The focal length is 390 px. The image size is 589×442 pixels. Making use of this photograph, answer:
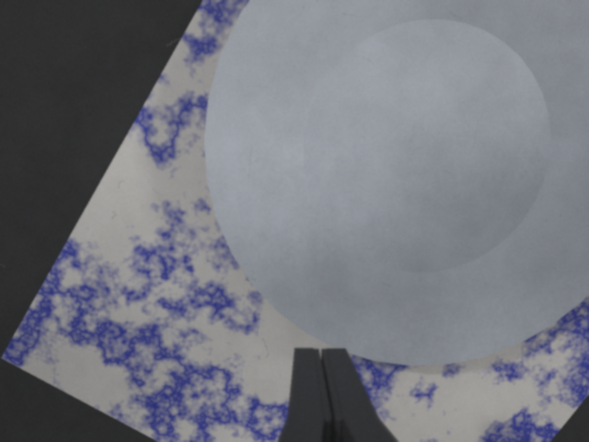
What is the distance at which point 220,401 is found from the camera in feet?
0.706

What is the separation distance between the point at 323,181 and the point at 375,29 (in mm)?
74

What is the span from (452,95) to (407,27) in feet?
0.126

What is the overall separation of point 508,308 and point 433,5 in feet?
0.497

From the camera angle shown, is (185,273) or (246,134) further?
(185,273)

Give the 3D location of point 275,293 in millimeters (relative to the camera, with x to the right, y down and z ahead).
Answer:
(-9, 35, 191)

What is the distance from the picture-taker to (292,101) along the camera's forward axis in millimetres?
183

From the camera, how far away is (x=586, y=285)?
0.194 meters

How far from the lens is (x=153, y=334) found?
208mm

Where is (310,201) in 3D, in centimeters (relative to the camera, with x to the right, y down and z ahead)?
(0.8, -1.0, 19.4)

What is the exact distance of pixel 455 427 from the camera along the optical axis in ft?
0.726

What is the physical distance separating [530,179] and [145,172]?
192 mm

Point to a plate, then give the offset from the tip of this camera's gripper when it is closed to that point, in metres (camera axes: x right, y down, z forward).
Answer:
(407, 168), offset (0.049, -0.068, 0.088)

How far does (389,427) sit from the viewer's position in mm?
220

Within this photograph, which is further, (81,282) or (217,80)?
(81,282)

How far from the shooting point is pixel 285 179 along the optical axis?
0.617ft

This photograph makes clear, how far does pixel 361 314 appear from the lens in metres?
0.196
